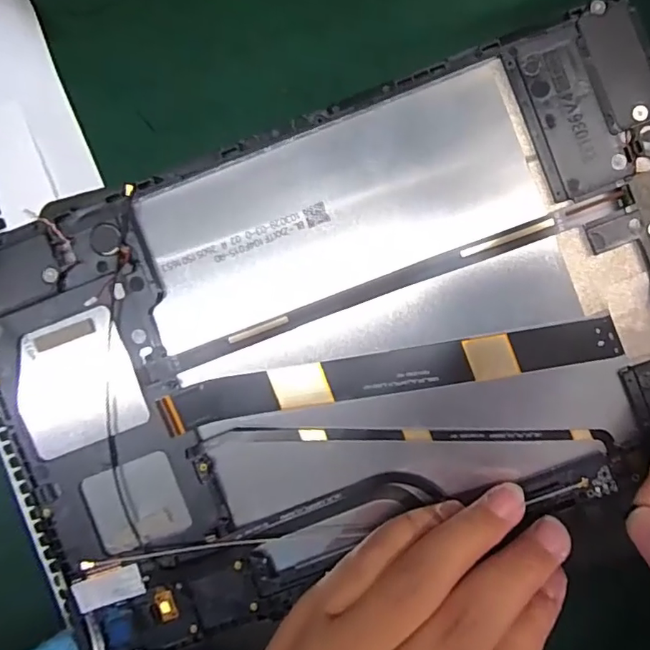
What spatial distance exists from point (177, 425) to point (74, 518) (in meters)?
0.049

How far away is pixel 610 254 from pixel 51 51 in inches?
10.89

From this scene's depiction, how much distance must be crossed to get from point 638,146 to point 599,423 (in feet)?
0.296

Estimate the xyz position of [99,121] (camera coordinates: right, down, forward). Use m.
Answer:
(-0.107, -0.103, 0.265)

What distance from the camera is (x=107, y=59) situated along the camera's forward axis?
26.0 centimetres

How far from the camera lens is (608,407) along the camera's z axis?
0.504 ft

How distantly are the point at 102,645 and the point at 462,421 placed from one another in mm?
141

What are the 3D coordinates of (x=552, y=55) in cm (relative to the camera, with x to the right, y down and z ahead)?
(7.1, -8.4, 13.6)

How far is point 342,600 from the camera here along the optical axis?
0.501ft

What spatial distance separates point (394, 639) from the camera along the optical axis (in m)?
0.139

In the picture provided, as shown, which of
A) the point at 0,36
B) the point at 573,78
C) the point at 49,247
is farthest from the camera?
the point at 0,36

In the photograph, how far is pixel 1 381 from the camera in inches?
7.86

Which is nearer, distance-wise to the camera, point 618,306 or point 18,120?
point 618,306

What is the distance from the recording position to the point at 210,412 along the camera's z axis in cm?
18.4

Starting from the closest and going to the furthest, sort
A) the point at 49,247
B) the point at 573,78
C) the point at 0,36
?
1. the point at 573,78
2. the point at 49,247
3. the point at 0,36

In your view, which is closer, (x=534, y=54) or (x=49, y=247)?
(x=534, y=54)

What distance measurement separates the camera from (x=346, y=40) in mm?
228

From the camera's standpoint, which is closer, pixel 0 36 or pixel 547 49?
pixel 547 49

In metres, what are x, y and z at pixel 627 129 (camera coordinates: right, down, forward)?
(0.094, -0.061, 0.134)

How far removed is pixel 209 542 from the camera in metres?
0.189

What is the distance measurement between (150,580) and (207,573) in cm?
2.0

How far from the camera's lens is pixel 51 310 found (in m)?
0.190
